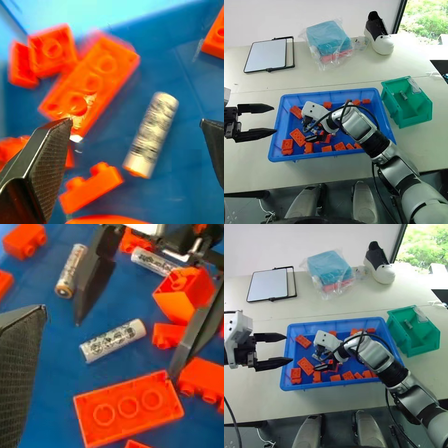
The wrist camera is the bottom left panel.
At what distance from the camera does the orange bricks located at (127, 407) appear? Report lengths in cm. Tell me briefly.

Roughly 20.8cm.

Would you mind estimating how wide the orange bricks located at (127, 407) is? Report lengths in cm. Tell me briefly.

I'd say 3.0cm.

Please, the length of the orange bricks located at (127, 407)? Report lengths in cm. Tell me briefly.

Around 6.0cm, longest side.

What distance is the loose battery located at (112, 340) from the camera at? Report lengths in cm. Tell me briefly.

23.9cm.

